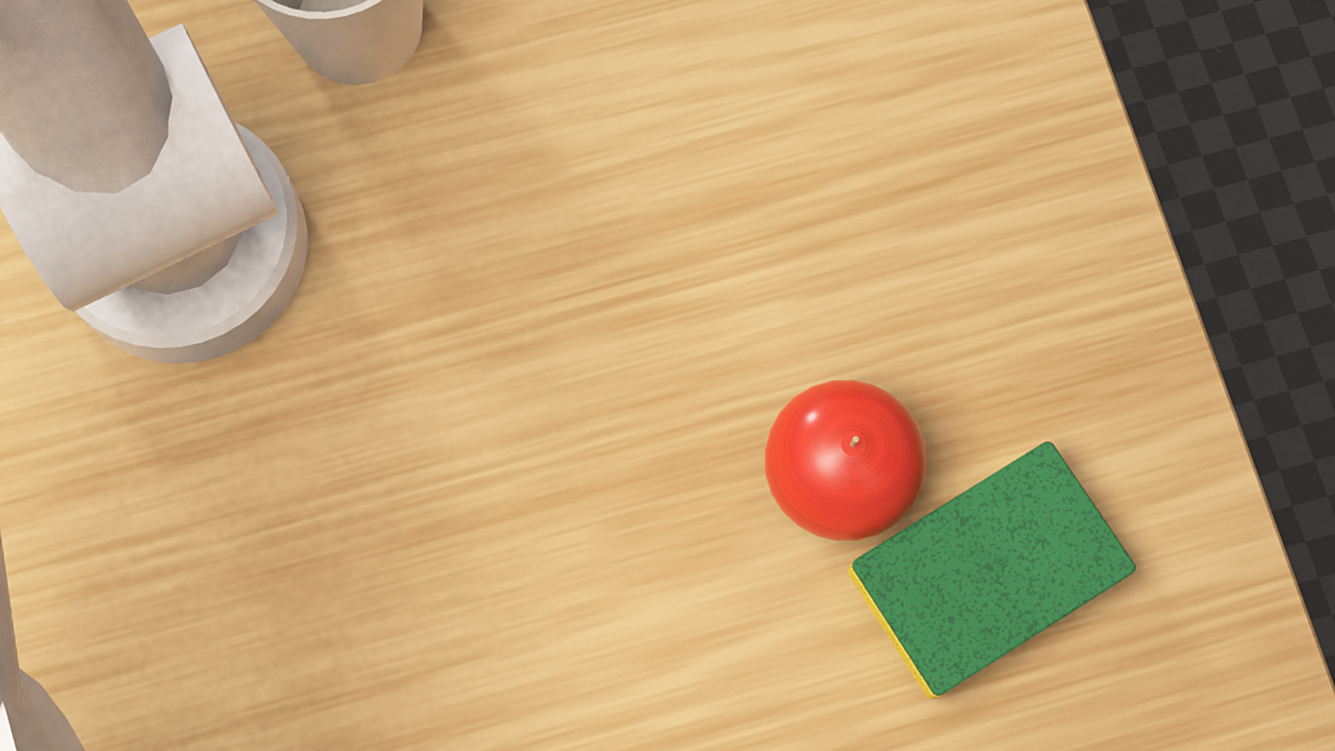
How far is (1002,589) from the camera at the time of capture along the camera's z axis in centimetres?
81.7

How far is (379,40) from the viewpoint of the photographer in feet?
2.77

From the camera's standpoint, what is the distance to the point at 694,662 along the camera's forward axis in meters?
0.83

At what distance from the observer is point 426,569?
84.0 centimetres

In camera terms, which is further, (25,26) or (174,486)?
(174,486)

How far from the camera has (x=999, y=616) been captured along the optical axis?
2.670 feet

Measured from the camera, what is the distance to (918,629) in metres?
0.81

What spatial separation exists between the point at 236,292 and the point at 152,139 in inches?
4.71

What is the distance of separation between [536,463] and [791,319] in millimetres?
135

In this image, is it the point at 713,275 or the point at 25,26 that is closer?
the point at 25,26

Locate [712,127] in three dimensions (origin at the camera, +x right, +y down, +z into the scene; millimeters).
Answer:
(21, -117, 893)

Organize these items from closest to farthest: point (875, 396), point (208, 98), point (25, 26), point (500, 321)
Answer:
1. point (25, 26)
2. point (208, 98)
3. point (875, 396)
4. point (500, 321)

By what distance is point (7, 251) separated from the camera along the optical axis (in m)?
0.87

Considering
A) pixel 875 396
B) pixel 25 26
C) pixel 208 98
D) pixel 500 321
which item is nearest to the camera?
pixel 25 26

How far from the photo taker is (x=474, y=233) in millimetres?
879

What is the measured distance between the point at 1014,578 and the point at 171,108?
1.316 ft

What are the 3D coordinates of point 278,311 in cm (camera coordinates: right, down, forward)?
(-17.6, -2.9, 85.9)

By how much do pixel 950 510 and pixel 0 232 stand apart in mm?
452

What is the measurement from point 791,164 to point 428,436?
0.696 feet

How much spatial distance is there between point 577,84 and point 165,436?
0.25 meters

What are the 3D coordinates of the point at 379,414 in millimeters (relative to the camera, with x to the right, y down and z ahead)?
(-130, 17, 857)

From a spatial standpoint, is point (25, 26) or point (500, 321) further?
point (500, 321)

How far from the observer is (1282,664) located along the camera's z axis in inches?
32.85
